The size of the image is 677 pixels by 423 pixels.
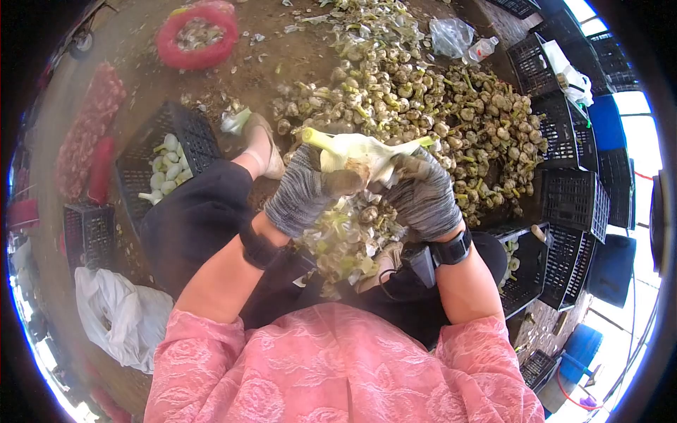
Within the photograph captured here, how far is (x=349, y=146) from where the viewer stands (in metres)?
0.21

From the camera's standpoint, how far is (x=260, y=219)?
234mm

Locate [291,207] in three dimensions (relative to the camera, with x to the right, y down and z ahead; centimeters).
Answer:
(-4.7, -1.6, 22.1)

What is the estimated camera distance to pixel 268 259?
0.779ft

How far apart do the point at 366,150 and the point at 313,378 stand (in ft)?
0.78

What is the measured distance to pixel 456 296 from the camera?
259 millimetres

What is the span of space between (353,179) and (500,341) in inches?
11.07

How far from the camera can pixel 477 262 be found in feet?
0.80

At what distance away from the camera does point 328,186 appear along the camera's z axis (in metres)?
0.20

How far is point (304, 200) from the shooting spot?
0.711 feet

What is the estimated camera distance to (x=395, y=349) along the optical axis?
0.23 m

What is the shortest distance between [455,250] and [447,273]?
0.04 m

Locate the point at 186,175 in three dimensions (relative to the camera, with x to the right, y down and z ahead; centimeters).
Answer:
(-43.2, -13.5, 50.2)

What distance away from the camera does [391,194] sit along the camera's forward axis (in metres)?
0.26

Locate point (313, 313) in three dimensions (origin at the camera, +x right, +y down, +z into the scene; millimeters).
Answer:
(-35, 133, 299)

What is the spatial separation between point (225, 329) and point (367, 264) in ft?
1.30
